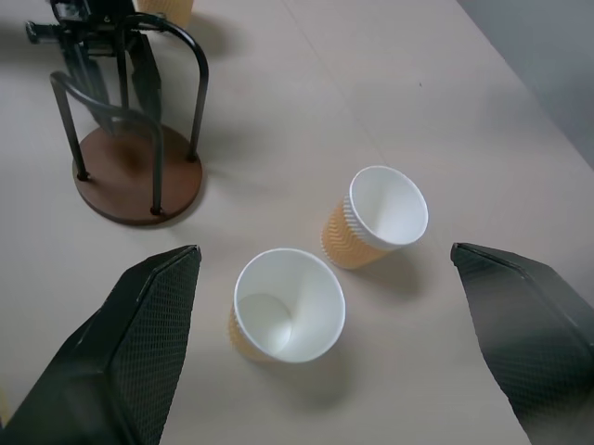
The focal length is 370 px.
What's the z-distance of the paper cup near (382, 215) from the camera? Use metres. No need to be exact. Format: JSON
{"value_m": 0.35}

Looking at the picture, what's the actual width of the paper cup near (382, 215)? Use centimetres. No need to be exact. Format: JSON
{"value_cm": 7}

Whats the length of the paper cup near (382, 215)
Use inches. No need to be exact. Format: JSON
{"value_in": 4}

